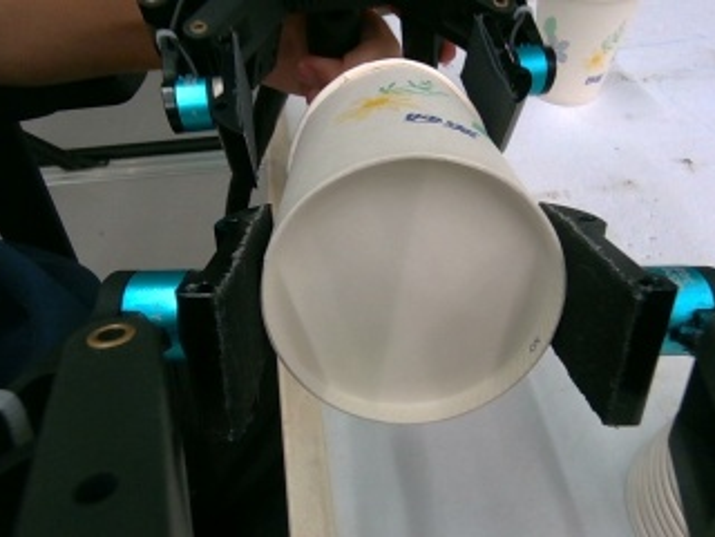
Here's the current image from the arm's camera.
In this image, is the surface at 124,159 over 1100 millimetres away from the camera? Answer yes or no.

Yes.

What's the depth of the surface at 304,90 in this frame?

Roughly 224 millimetres.

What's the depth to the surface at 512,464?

Roughly 190 millimetres.

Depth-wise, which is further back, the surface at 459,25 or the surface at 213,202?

The surface at 213,202.

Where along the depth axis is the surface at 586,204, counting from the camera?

Roughly 291 millimetres.

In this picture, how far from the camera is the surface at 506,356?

Roughly 89 millimetres.

